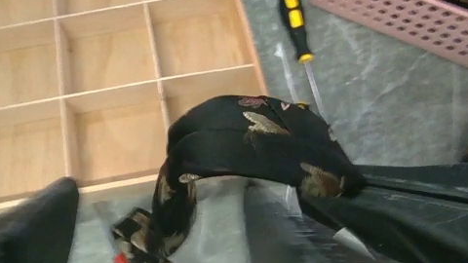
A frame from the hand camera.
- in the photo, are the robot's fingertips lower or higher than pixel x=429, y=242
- higher
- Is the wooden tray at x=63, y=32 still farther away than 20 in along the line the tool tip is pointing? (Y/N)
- N
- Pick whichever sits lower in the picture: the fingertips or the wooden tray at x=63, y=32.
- the fingertips
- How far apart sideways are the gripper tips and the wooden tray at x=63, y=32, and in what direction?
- left by 138 mm
